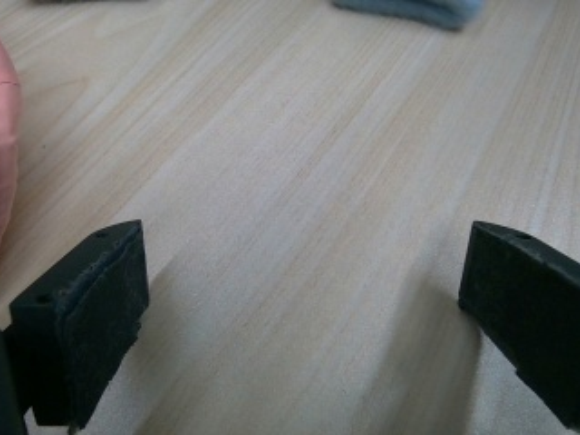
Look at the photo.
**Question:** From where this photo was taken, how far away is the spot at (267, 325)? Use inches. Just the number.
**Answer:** 4.1

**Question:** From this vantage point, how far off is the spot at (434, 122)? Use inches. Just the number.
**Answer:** 5.4

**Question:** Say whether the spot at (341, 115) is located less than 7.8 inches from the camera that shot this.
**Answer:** Yes.

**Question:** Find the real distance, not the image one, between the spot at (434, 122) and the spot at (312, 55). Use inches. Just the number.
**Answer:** 2.0

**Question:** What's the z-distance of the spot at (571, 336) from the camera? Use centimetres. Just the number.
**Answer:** 6.5

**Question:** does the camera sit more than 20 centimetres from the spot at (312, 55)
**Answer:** No.

